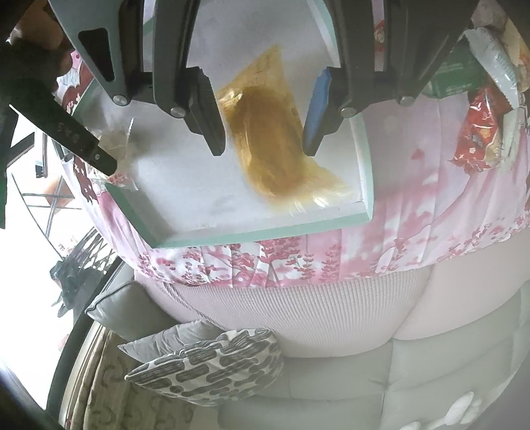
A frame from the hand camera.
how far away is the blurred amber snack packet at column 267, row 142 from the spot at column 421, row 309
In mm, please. About 593 mm.
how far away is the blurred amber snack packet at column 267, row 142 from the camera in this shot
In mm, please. About 117 mm.
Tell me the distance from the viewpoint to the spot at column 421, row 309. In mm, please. About 373 mm.
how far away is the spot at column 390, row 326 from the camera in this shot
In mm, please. About 382 mm.
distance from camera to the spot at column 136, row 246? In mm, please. About 337 mm.
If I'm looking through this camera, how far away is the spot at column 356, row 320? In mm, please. About 347 mm.
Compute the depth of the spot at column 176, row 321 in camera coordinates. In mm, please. About 543 mm.
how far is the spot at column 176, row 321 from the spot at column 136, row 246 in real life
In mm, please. About 375 mm.
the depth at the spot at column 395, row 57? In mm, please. About 48 mm.
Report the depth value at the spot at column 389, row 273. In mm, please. About 270 mm.
